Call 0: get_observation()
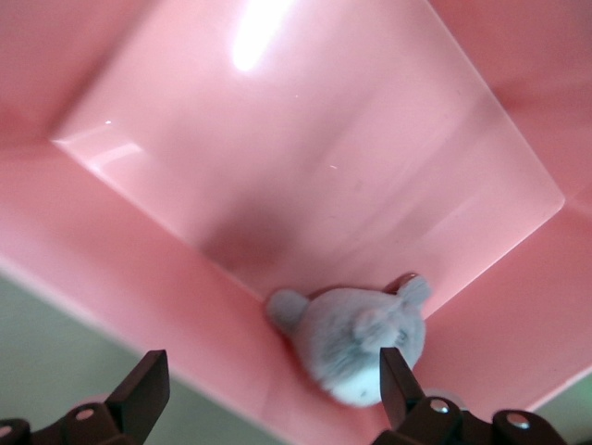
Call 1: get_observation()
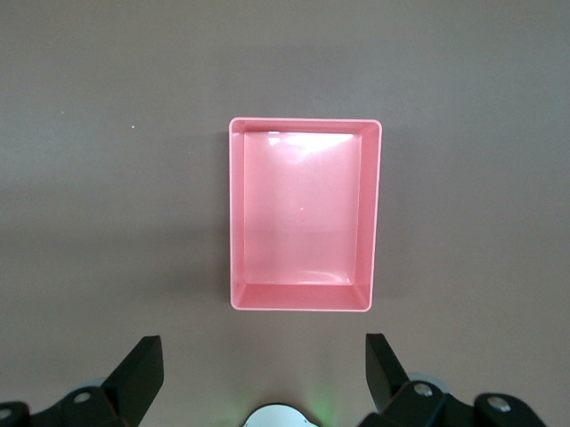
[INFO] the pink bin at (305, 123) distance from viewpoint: 22.4 inches
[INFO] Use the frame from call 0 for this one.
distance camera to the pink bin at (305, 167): 9.5 inches
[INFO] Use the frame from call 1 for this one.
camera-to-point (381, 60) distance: 24.3 inches
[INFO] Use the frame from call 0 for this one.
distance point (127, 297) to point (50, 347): 5.9 inches
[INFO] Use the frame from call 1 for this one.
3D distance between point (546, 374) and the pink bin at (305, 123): 28.4 inches
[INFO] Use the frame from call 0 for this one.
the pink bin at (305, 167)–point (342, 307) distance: 3.8 inches
